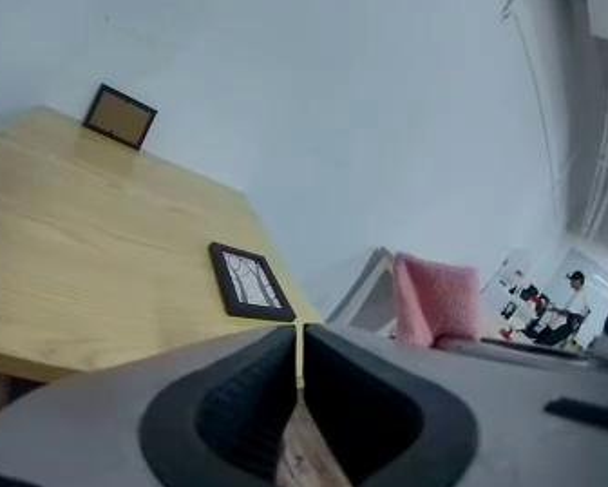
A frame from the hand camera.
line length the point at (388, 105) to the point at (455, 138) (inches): 20
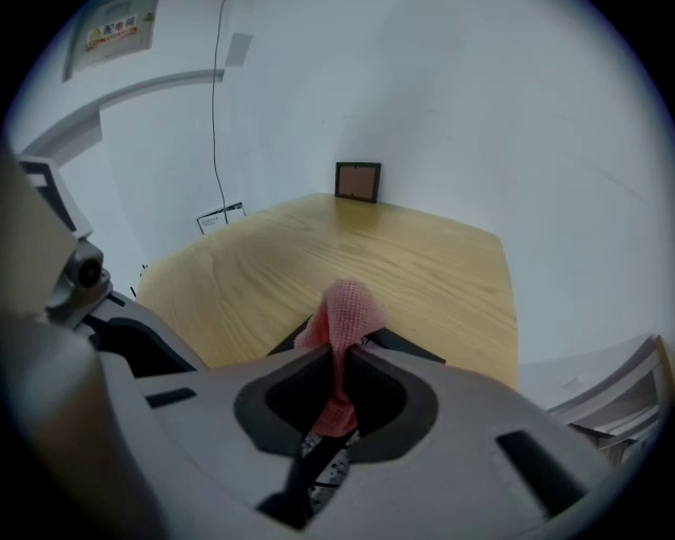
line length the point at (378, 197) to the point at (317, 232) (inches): 10
